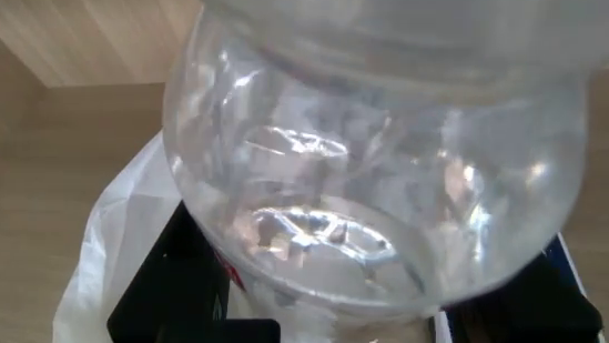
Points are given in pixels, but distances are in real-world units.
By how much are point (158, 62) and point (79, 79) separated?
16.2 centimetres

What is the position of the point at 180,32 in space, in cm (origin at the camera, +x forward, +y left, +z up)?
(44.9, 15.9, 17.8)

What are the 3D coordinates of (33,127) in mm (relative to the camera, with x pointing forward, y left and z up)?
(536, 418, 69)

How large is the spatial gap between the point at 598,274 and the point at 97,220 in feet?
1.357

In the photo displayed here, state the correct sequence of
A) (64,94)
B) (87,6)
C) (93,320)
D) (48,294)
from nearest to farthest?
(93,320), (48,294), (87,6), (64,94)

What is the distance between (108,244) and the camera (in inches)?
11.95

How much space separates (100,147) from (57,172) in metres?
0.063

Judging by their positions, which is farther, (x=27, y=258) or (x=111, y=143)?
(x=111, y=143)

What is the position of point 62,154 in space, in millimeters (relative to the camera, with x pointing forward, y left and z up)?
(487, 337, 23)

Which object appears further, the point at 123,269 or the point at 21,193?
the point at 21,193

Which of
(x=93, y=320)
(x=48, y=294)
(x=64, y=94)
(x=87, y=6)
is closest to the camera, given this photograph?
(x=93, y=320)

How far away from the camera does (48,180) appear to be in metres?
0.462

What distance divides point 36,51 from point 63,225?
0.964 feet

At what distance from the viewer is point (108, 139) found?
49.2cm

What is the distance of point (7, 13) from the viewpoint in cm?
47.0

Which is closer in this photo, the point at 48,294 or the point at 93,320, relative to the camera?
the point at 93,320

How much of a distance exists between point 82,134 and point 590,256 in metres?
0.607

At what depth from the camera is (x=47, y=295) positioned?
362 mm

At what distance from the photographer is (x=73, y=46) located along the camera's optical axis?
0.499 meters

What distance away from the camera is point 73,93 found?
57.4cm

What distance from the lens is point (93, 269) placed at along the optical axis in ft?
0.974

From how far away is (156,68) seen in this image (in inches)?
19.93

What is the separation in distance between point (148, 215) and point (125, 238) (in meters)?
0.027
